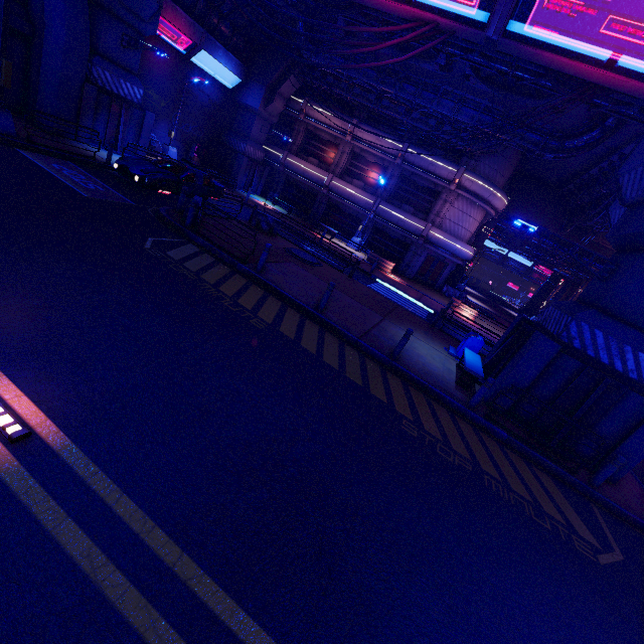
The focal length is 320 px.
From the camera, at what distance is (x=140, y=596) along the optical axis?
290 cm

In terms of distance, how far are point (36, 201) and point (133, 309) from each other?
5553 mm

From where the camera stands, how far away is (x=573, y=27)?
699cm

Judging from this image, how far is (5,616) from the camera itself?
97.0 inches

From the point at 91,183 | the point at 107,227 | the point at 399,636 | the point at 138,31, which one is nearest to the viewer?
the point at 399,636

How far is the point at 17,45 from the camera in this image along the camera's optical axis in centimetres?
1485

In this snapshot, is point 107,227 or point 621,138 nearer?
point 107,227

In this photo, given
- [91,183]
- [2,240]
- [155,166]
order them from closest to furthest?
[2,240]
[91,183]
[155,166]

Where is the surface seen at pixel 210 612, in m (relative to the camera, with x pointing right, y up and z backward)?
(-1.05, -2.73, -3.03)

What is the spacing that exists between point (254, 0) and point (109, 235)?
864 inches

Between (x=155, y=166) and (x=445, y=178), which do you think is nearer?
(x=155, y=166)

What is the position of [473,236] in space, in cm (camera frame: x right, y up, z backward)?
(1335, 749, -2838)

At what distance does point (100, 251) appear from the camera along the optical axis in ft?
26.6

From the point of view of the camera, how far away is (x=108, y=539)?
124 inches

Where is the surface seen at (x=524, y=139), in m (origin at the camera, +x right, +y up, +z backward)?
(10.92, 9.84, -17.34)

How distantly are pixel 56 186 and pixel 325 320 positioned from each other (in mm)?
9809

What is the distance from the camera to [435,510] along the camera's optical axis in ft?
18.0

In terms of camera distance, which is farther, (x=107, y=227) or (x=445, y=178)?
(x=445, y=178)

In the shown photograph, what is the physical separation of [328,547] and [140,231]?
1040cm

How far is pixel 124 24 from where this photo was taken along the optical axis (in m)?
16.4

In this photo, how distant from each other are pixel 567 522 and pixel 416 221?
23.5 meters

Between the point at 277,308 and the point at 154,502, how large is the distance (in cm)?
683

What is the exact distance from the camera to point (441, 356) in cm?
1263
